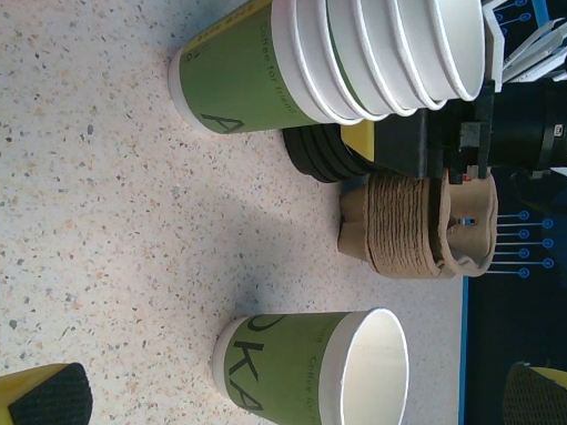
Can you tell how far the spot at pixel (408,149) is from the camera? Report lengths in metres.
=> approx. 0.285 m
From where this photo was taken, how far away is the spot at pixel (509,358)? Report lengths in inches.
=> approx. 29.4 in
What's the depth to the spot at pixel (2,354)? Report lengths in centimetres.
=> approx. 19.4 cm
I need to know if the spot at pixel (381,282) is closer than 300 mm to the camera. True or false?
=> false
